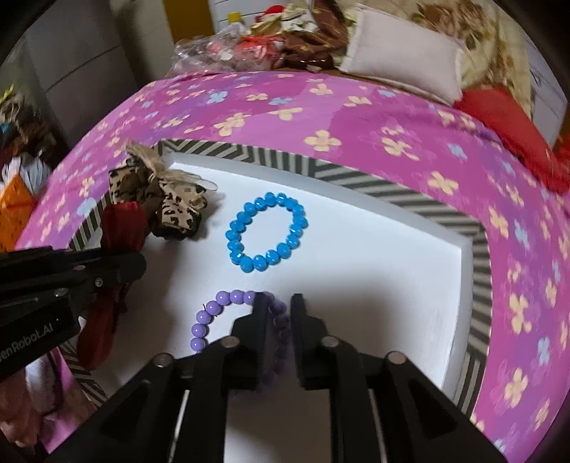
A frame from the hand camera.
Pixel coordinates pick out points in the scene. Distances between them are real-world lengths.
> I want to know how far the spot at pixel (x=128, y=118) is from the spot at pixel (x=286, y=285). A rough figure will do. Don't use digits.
Sixty centimetres.
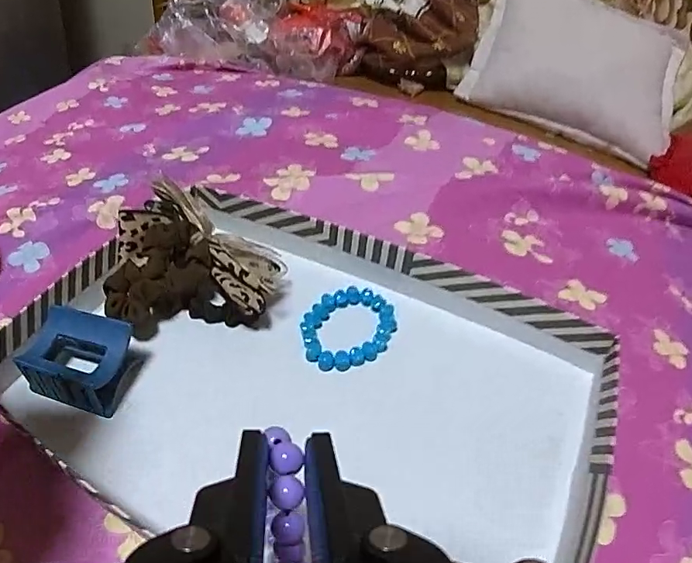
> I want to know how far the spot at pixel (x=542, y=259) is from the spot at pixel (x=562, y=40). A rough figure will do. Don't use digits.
Sixty-two centimetres.
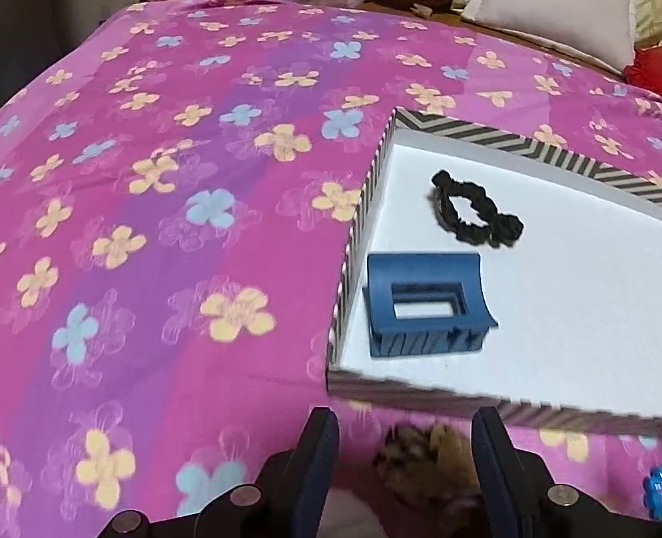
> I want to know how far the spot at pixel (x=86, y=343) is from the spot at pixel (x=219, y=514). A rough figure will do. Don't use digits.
Twenty centimetres.
